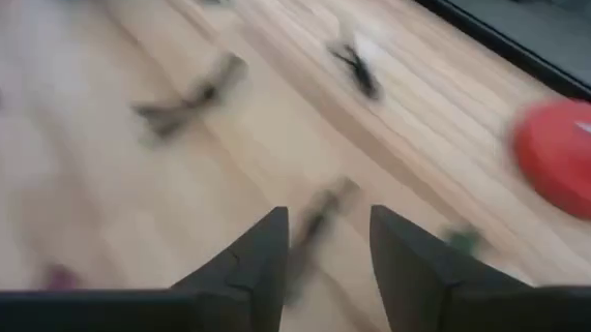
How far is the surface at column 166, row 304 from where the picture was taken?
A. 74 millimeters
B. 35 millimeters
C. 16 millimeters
B
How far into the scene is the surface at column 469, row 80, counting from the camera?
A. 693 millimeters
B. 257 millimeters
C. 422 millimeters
C
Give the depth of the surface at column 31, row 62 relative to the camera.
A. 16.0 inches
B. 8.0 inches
A
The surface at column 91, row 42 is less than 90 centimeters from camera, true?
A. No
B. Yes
B
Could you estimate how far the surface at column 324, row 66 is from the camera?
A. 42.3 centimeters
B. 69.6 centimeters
A
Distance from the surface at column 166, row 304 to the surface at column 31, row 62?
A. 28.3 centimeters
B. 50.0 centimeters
B
